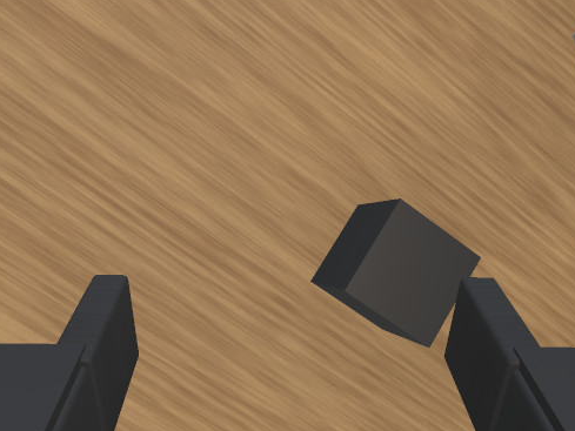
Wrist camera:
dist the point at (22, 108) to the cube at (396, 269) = 10.7 cm
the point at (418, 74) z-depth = 16.8 cm
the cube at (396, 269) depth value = 13.4 cm
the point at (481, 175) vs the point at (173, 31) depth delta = 2.4 cm
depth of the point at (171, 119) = 14.8 cm
